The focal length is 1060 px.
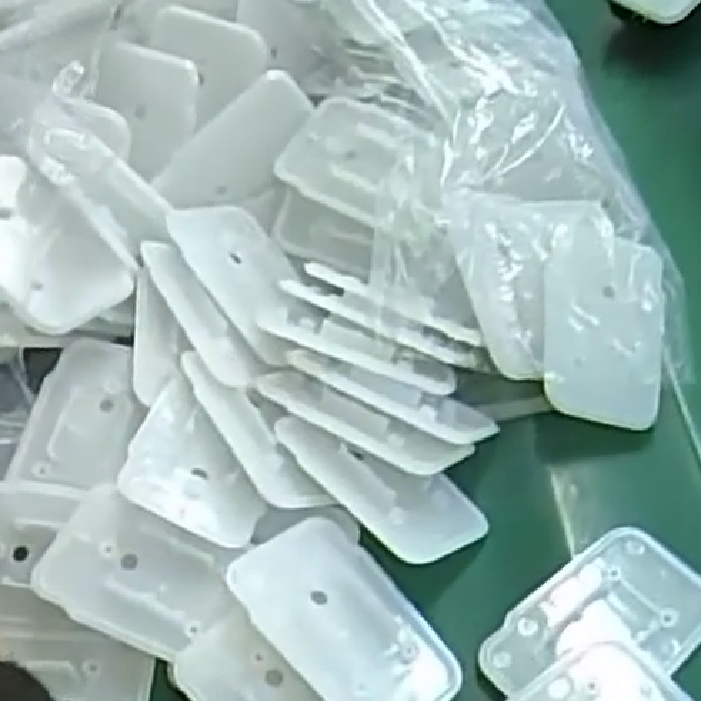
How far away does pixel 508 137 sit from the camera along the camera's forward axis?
0.36m

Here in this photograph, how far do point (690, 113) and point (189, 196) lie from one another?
0.22 metres

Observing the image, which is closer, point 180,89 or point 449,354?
point 449,354

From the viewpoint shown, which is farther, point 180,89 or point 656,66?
point 656,66

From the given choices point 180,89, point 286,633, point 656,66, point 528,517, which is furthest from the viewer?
point 656,66

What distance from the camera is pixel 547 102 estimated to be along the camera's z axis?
1.174ft

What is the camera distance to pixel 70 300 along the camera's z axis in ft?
1.17

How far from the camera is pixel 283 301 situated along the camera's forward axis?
36.8 centimetres

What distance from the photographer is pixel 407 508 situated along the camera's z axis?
0.32 m

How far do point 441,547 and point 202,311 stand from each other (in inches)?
4.54

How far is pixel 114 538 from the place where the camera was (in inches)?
12.71

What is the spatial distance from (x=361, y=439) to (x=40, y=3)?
0.20 meters

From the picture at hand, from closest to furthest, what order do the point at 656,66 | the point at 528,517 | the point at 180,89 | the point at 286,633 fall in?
the point at 286,633 → the point at 528,517 → the point at 180,89 → the point at 656,66

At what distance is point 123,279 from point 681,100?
0.827 ft

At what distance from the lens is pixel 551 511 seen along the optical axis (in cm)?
32.9

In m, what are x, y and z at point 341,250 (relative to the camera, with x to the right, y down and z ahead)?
(-0.003, -0.035, 0.382)

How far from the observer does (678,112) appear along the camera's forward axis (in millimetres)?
460

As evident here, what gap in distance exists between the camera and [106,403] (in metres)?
0.36

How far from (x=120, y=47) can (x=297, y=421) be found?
0.522ft

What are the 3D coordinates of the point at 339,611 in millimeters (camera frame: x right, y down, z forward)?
(-3, 77, 309)

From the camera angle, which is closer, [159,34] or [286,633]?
[286,633]

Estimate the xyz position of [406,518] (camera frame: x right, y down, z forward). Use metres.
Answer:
(0.017, 0.052, 0.322)
